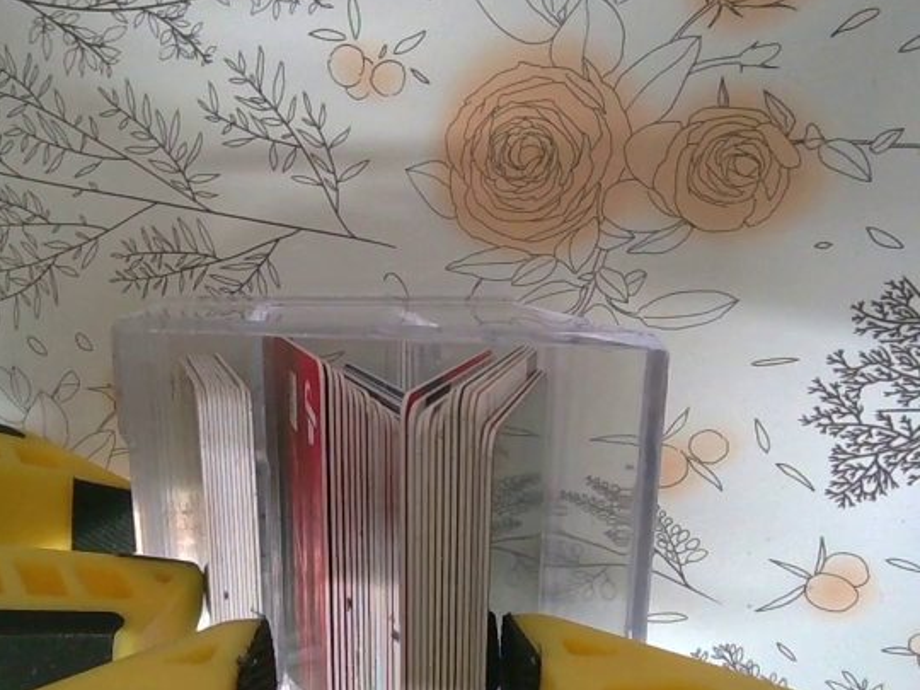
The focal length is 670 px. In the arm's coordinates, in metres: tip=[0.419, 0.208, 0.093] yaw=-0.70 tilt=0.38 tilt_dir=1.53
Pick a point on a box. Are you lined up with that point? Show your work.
Box: at (576, 505)
Going straight down, the gripper lands at: (395, 628)
Gap right in the image ≈ 0.029 m
Gap up in the image ≈ 0.001 m
Image right, in the arm's axes = (cos(yaw), sin(yaw)) = (cos(-0.70), sin(-0.70)) = (0.765, -0.644)
Image up, in the arm's axes = (-sin(yaw), cos(yaw)) = (0.644, 0.765)
Move = gap right × image right + gap up × image up = 0.029 × (0.765, -0.644) + 0.001 × (0.644, 0.765) = (0.023, -0.018) m
New position = tip + move = (0.419, 0.208) + (0.023, -0.018) = (0.442, 0.190) m
Distance to move = √(0.023² + (-0.018)²) = 0.029 m
Lined up (within 0.02 m)? 0.029 ≥ 0.02, so no
